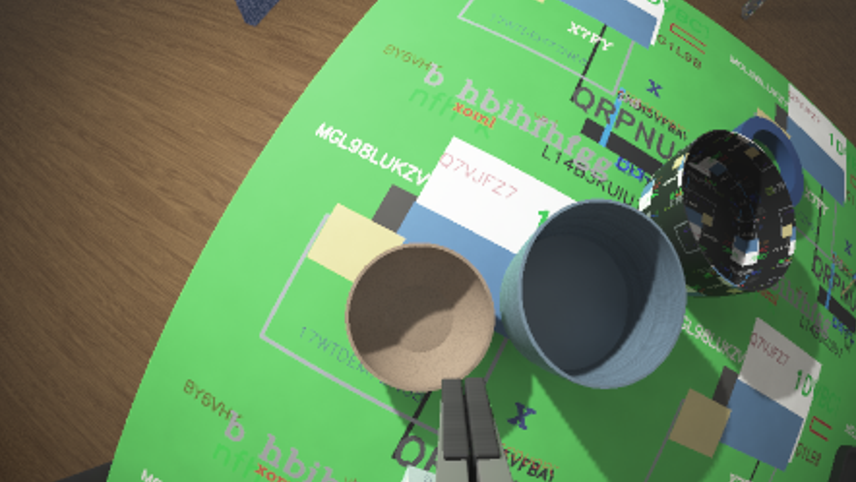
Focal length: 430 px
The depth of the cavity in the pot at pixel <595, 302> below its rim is 3.0 inches.
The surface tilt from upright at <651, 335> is 3 degrees.
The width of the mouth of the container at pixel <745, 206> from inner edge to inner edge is 5.4 inches.
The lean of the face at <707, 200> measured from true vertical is 90 degrees.
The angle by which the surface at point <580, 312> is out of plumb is 90 degrees.
